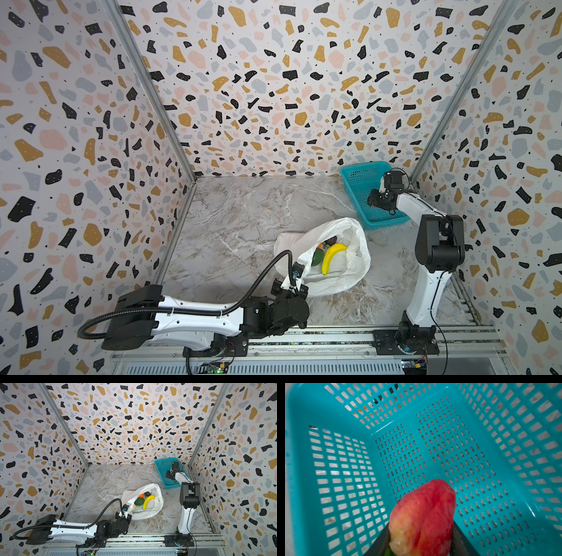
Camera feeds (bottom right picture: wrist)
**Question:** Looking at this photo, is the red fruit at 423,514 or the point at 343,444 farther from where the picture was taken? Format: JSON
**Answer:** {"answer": "point at 343,444"}

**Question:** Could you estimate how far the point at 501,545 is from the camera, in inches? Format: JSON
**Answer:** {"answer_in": 5.3}

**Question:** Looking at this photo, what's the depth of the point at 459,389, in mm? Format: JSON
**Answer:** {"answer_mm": 168}

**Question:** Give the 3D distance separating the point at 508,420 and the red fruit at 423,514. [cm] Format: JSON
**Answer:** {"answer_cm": 14.4}

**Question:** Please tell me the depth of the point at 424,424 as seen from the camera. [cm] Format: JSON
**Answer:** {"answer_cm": 18.6}

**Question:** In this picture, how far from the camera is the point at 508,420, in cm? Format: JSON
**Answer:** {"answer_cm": 11.8}

